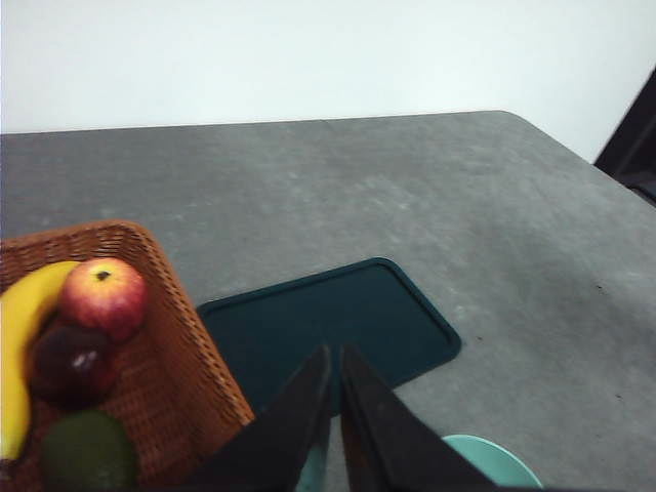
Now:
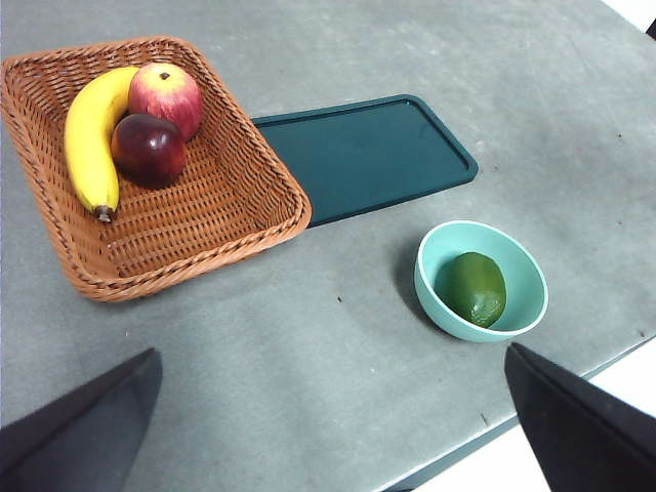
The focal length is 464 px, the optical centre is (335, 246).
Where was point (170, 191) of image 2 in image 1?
[97, 410]
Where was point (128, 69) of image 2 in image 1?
[65, 264]
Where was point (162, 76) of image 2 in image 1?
[100, 276]
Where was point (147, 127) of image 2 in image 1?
[70, 346]
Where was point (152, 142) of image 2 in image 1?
[76, 362]
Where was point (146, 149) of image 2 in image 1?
[67, 370]
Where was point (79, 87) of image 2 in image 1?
[9, 282]
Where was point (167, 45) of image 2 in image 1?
[117, 230]
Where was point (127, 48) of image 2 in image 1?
[70, 236]
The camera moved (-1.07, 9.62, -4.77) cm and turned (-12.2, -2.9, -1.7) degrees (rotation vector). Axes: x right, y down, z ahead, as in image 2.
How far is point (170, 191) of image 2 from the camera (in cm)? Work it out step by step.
Match in image 1: (97, 410)
Lens distortion: small
Corrected for the turn = (97, 410) rotated by (12.2, 2.9, 1.7) degrees = (133, 296)
Disparity in y = 296 - 191 = 105 px
Pixels from centre = 296 - 246 = 50 px
Depth = (focal length * move down - pixels from centre * move ahead) / disparity = (464 * 9.62 - 50 * (-4.77)) / 105 = (4463.68 - (-238.5)) / 105 = 4702.18 / 105 = 44.8 cm
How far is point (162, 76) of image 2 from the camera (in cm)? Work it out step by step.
Match in image 1: (100, 276)
Lens distortion: small
Corrected for the turn = (100, 276) rotated by (12.2, 2.9, 1.7) degrees = (127, 171)
Disparity in y = 171 - 76 = 95 px
Pixels from centre = 171 - 246 = -75 px
Depth = (focal length * move down - pixels from centre * move ahead) / disparity = (464 * 9.62 - (-75) * (-4.77)) / 95 = (4463.68 - 357.75) / 95 = 4105.93 / 95 = 43.2 cm
